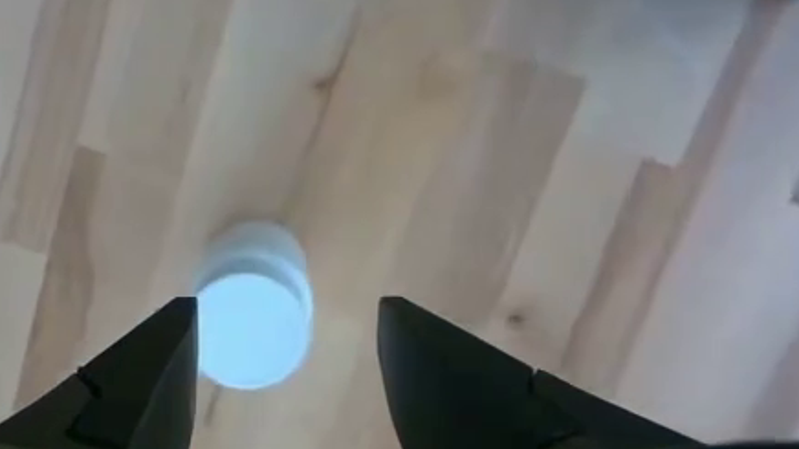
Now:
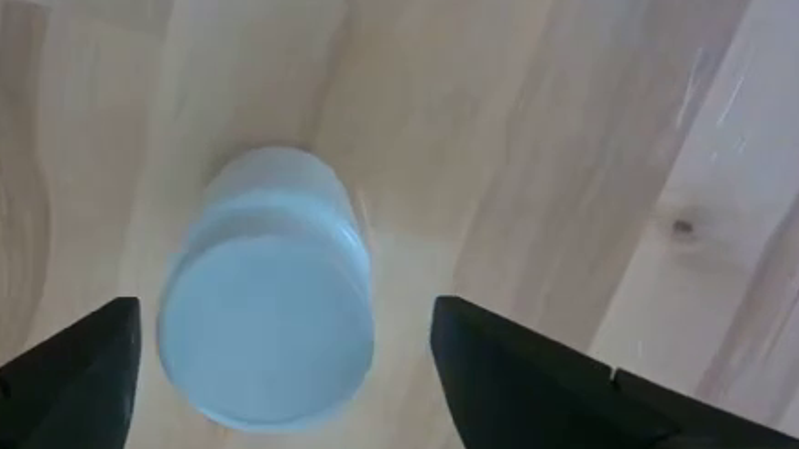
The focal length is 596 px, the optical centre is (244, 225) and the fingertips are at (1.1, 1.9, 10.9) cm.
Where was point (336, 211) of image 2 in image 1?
[298, 271]
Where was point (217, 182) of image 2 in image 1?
[217, 242]
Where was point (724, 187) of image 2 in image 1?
[541, 296]
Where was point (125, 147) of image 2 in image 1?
[149, 243]
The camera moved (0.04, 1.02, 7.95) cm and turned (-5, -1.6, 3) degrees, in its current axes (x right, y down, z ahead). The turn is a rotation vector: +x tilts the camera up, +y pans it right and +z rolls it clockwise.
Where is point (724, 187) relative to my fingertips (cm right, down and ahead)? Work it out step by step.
In image 1: (541, 296)
Lens distortion: small
Without the rotation = (541, 296) rotated by (5, 1.6, -3) degrees = (562, 228)
Shift in x = 562 - 724 = -162 px
Pixels from centre = 562 - 244 = 318 px
Depth = (focal length · move right - pixels from centre · move ahead) / shift = (596 · 0.04 - 318 · 7.95) / (-162) = (23.84 - 2528.1) / (-162) = -2504.26 / (-162) = 15.5 cm
Right of the camera ≈ 12.7 cm
Down from the camera ≈ -1.0 cm
Offset = (right, down, depth) - fingertips = (12.7, -1.0, 15.5) - (1.1, 1.9, 10.9) = (11.6, -2.9, 4.6) cm
Between the fingers? no
